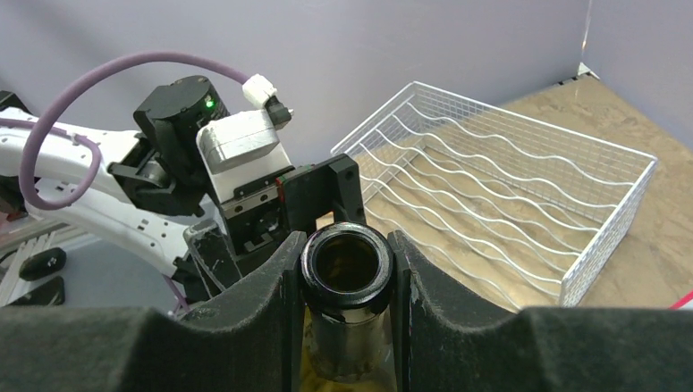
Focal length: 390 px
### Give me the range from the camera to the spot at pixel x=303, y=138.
81.2 cm

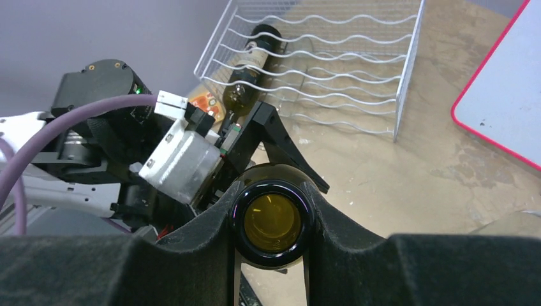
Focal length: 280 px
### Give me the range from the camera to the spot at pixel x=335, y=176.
51.6 cm

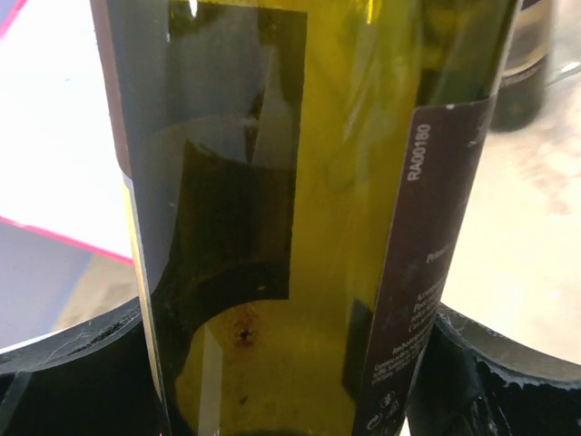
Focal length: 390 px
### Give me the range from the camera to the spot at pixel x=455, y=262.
35.5 cm

